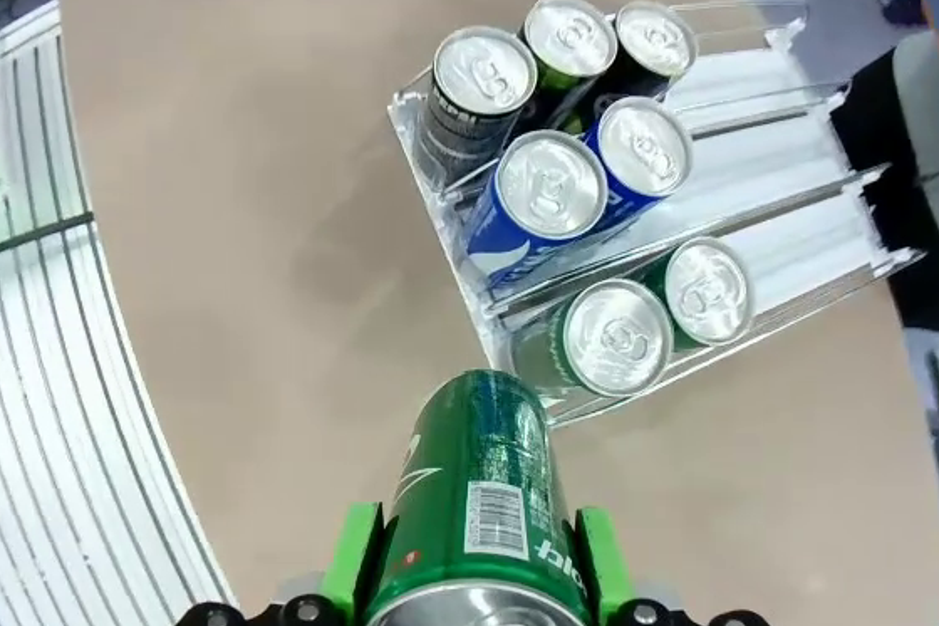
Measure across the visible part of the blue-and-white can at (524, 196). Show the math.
Physical span ≈ 4.7 cm
Endpoints: (500, 160), (558, 248)
Span in pixels = sqrt((558 - 500)^2 + (248 - 160)^2) = 105 px
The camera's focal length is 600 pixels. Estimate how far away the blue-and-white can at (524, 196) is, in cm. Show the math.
Distance from the camera = focal length * physical span / span in pixels = 600 * 4.7 / 105 = 26.9 cm
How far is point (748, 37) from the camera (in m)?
0.444
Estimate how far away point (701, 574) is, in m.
0.408
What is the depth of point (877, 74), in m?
0.507
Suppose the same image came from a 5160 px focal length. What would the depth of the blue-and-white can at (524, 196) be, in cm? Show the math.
Distance from the camera = focal length * physical span / span in pixels = 5160 * 4.7 / 105 = 231.0 cm
